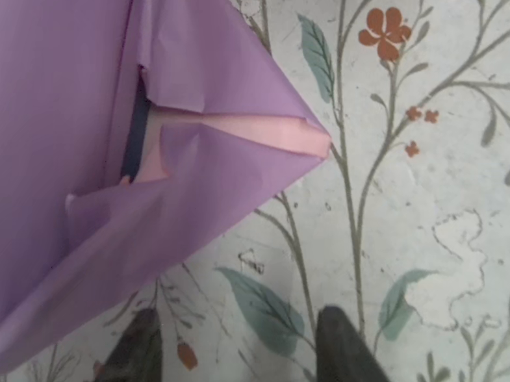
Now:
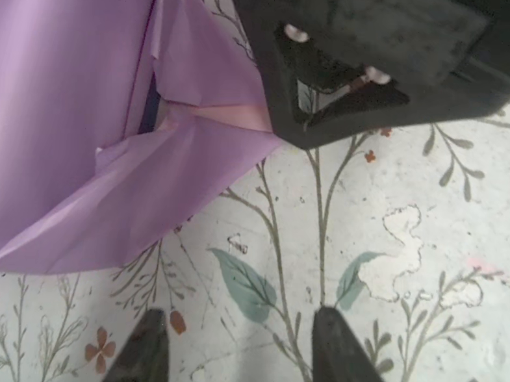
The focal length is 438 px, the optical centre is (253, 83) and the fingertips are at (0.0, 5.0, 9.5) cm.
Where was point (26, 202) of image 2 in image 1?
out of view
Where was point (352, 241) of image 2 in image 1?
[395, 256]
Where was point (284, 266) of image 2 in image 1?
[311, 288]
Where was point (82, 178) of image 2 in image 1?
[49, 252]
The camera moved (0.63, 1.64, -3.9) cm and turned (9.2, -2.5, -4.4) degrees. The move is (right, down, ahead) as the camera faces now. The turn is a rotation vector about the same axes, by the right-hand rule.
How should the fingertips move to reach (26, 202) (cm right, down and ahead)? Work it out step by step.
In image 1: out of view, so can't triangulate
Depth by eye ≈ 11.9 cm
Right of the camera ≈ -6.1 cm
Down from the camera ≈ 3.0 cm
Offset = (right, down, depth) - fingertips = (-6.1, 3.0, 11.9) - (0.0, 5.0, 9.5) = (-6.1, -2.0, 2.4) cm
Would the fingertips close on that exact spot? no
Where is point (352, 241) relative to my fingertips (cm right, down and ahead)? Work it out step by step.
In image 1: (395, 256)
Lens distortion: small
Without the rotation = (395, 256) rotated by (-9.2, 2.5, 4.4) degrees = (412, 360)
Parallax in y = 360 - 241 = 119 px
Pixels from centre = 360 - 83 = 277 px
Depth = (focal length · move down - pixels from centre · move ahead) / parallax = (438 · 1.64 - 277 · (-3.9)) / 119 = (718.32 - (-1080.3)) / 119 = 1798.62 / 119 = 15.1 cm
Right of the camera ≈ 3.4 cm
Down from the camera ≈ 5.1 cm
Offset = (right, down, depth) - fingertips = (3.4, 5.1, 15.1) - (0.0, 5.0, 9.5) = (3.4, 0.1, 5.6) cm
Would the fingertips close on that exact spot? no
